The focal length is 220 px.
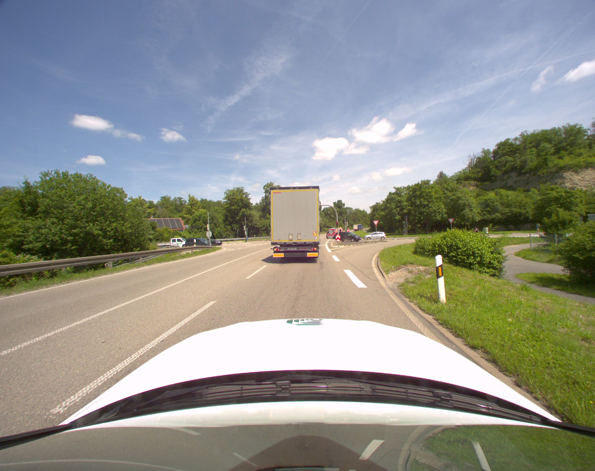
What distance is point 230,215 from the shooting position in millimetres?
60820

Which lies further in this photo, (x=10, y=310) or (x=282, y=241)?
(x=282, y=241)

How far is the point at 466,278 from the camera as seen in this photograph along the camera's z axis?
6776 mm

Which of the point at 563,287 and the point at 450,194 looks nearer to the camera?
the point at 563,287

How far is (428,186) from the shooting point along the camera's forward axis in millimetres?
52743

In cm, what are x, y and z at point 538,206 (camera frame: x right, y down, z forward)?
(5214, -601, 4909)

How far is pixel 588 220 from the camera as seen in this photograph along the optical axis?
35.2 feet

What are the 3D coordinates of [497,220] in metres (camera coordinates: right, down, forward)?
(52.38, -3.60, 59.46)

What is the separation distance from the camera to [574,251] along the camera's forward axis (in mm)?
11009

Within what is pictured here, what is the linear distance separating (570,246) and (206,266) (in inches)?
727

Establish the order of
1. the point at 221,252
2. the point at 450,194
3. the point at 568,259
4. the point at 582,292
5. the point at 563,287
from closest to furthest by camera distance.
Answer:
1. the point at 582,292
2. the point at 563,287
3. the point at 568,259
4. the point at 221,252
5. the point at 450,194

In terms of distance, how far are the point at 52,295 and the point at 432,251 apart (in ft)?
45.8

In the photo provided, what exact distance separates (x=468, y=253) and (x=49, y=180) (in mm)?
28503

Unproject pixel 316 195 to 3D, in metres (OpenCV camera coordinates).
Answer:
(0.79, -1.95, 11.50)

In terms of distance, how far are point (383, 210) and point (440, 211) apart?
17305 mm

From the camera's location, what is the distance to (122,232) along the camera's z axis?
1885 centimetres

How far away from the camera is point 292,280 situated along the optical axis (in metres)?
7.45

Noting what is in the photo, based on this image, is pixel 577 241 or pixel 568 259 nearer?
pixel 577 241

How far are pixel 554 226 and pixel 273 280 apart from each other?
3265cm

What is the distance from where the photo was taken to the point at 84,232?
16574 mm

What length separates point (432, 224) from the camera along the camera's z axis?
64.9 m

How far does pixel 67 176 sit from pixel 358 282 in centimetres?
2505

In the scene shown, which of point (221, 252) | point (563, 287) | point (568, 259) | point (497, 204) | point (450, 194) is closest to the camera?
point (563, 287)
